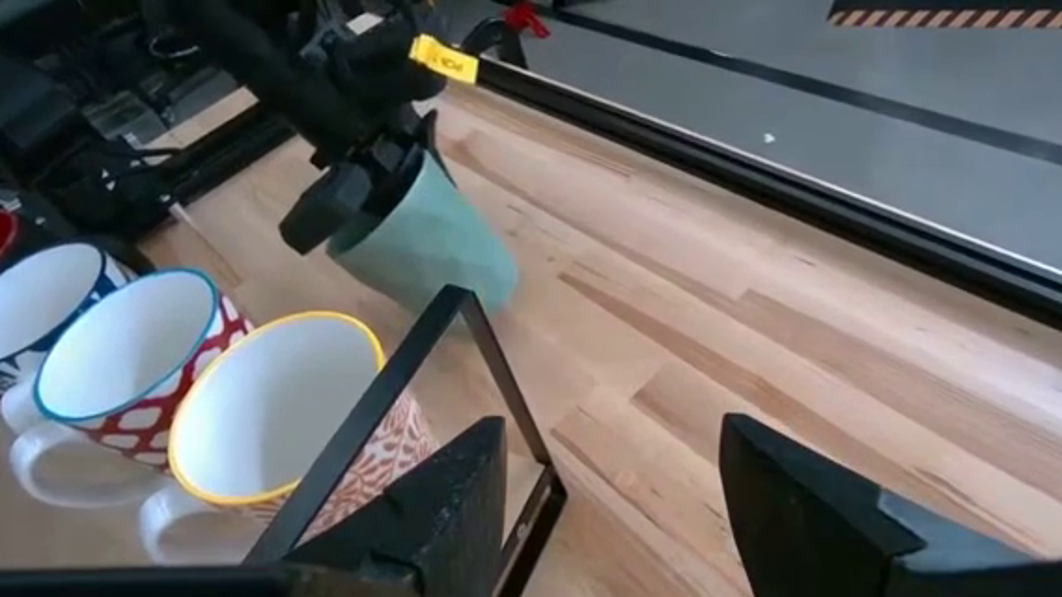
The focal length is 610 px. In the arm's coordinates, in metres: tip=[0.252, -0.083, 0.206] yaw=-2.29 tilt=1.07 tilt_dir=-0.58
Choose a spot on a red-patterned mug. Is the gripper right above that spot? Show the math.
Red-patterned mug: pixel (125, 362)
Spot straight below the gripper: below the image
Error right in the image ≈ -0.229 m
Error up in the image ≈ 0.108 m
Image right, in the arm's axes = (cos(yaw), sin(yaw)) = (cos(-2.29), sin(-2.29)) = (-0.659, -0.752)
Image up, in the arm's axes = (-sin(yaw), cos(yaw)) = (0.752, -0.659)
Move = error right · image right + error up · image up = -0.229 · (-0.659, -0.752) + 0.108 · (0.752, -0.659) = (0.232, 0.101) m
Target = tip + move = (0.252, -0.083) + (0.232, 0.101) = (0.484, 0.018) m
Distance to move = √(0.232² + 0.101²) = 0.253 m
Lined up (within 0.02 m)? 0.253 ≥ 0.02, so no
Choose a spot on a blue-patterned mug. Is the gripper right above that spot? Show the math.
Blue-patterned mug: pixel (13, 319)
Spot straight below the gripper: below the image
Error right in the image ≈ -0.315 m
Error up in the image ≈ 0.148 m
Image right, in the arm's axes = (cos(yaw), sin(yaw)) = (cos(-2.29), sin(-2.29)) = (-0.659, -0.752)
Image up, in the arm's axes = (-sin(yaw), cos(yaw)) = (0.752, -0.659)
Move = error right · image right + error up · image up = -0.315 · (-0.659, -0.752) + 0.148 · (0.752, -0.659) = (0.319, 0.139) m
Target = tip + move = (0.252, -0.083) + (0.319, 0.139) = (0.571, 0.056) m
Distance to move = √(0.319² + 0.139²) = 0.348 m
Lined up (within 0.02 m)? 0.348 ≥ 0.02, so no
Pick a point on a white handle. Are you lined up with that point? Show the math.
White handle: pixel (71, 472)
Spot straight below the gripper: below the image
Error right in the image ≈ -0.256 m
Error up in the image ≈ 0.068 m
Image right, in the arm's axes = (cos(yaw), sin(yaw)) = (cos(-2.29), sin(-2.29)) = (-0.659, -0.752)
Image up, in the arm's axes = (-sin(yaw), cos(yaw)) = (0.752, -0.659)
Move = error right · image right + error up · image up = -0.256 · (-0.659, -0.752) + 0.068 · (0.752, -0.659) = (0.220, 0.148) m
Target = tip + move = (0.252, -0.083) + (0.220, 0.148) = (0.472, 0.065) m
Distance to move = √(0.220² + 0.148²) = 0.265 m
Lined up (within 0.02 m)? 0.265 ≥ 0.02, so no
